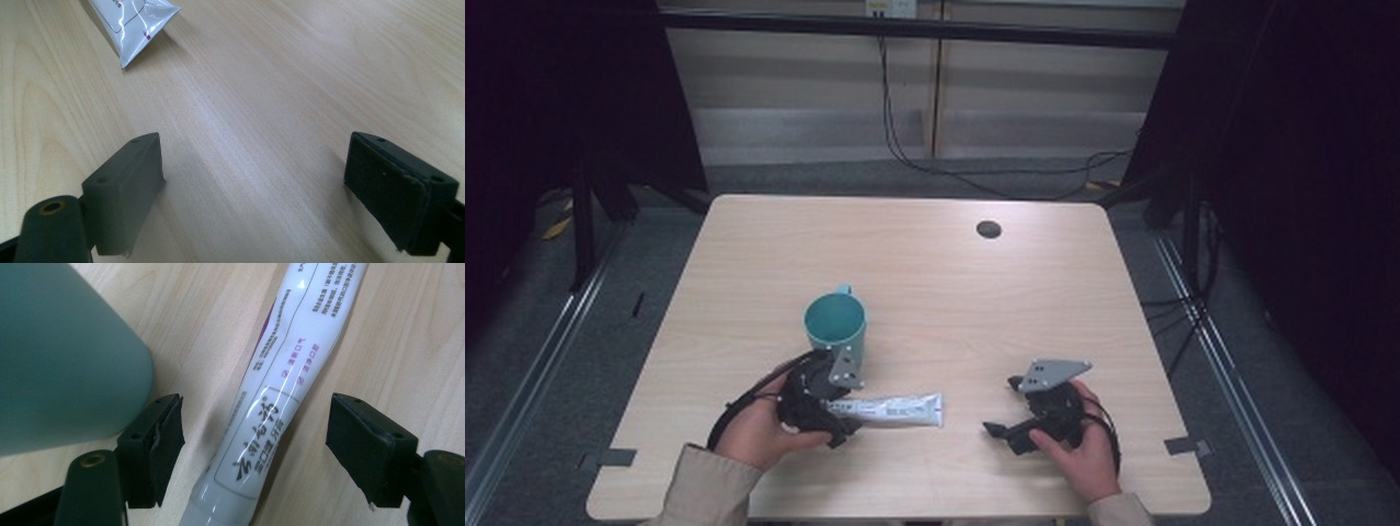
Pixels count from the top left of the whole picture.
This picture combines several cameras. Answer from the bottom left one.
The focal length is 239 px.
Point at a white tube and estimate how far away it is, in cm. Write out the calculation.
Location: (274, 399)
Opposite edges: (242, 381), (299, 405)
Span in the image = √((299 − 242)² + (405 − 381)²) = 62 px
Actual span ≈ 2.8 cm
Distance = focal length × actual span ÷ span in the image = 239 × 2.8 ÷ 62 = 10.8 cm
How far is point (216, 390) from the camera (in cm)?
13.6
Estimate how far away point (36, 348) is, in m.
0.061
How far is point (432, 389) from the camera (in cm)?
12.2
